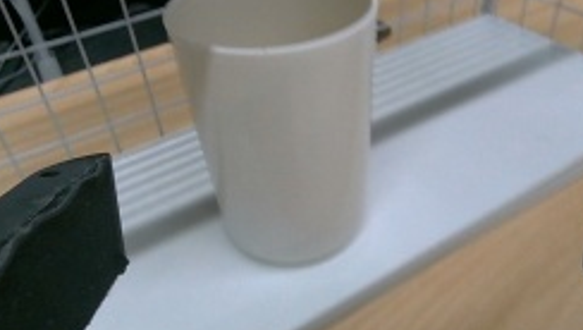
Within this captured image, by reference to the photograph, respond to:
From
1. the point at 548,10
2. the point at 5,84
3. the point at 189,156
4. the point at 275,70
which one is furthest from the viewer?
the point at 5,84

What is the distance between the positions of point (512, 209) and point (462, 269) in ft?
0.138

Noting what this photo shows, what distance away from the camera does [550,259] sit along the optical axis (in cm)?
22.9

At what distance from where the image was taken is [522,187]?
24.5 cm

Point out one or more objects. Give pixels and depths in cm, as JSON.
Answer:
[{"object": "beige cup", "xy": [278, 111], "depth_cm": 16.5}]

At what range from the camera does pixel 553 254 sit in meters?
0.231

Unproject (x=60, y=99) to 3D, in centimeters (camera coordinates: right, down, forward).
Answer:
(-16.0, -4.5, 37.2)

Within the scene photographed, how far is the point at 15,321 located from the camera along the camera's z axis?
0.214 feet

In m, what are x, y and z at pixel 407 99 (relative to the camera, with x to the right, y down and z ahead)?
(0.070, -0.039, 0.311)

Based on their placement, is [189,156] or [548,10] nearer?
[189,156]

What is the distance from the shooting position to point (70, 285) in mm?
77

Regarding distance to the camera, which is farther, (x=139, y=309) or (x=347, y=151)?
(x=139, y=309)

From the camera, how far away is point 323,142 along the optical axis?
0.580 feet

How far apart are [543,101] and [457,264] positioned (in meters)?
0.129

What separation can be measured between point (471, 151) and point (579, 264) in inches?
3.00

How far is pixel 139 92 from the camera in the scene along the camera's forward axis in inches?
14.73

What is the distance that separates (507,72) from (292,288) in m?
0.210

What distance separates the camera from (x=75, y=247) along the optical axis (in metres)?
0.078
